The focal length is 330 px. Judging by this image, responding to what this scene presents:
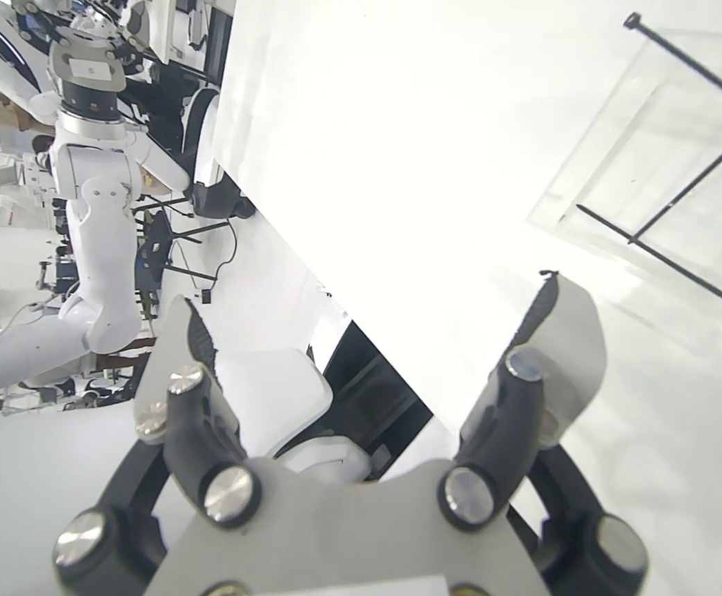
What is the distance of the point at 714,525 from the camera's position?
159 millimetres

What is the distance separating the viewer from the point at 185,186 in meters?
1.808

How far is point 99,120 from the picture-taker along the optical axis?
1.322 feet

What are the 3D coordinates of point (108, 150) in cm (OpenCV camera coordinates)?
(-36.3, -21.3, 43.1)

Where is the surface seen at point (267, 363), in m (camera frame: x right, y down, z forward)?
(-0.159, 0.113, 0.543)

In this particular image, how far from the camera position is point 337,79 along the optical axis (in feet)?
1.111

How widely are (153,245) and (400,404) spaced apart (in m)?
2.624

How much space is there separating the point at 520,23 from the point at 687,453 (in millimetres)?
276

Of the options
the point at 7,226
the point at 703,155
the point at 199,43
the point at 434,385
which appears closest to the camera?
the point at 703,155

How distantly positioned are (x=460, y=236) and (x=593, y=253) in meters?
0.088

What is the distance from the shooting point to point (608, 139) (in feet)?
0.578

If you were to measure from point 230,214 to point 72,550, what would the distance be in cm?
211.5

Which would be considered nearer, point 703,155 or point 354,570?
point 354,570

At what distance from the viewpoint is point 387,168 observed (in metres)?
0.296

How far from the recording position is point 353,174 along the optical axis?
13.01 inches

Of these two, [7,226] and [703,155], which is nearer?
[703,155]

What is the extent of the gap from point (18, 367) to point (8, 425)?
8.04 inches

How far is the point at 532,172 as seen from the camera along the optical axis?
0.206m

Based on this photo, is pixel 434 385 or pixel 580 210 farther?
pixel 434 385

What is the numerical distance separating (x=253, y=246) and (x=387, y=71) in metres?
2.018

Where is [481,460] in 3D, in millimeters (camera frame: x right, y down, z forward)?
(25, 34, 66)

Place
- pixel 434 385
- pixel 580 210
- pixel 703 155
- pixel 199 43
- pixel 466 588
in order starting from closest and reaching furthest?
1. pixel 466 588
2. pixel 703 155
3. pixel 580 210
4. pixel 434 385
5. pixel 199 43

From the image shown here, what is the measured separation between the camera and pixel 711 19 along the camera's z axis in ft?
0.470
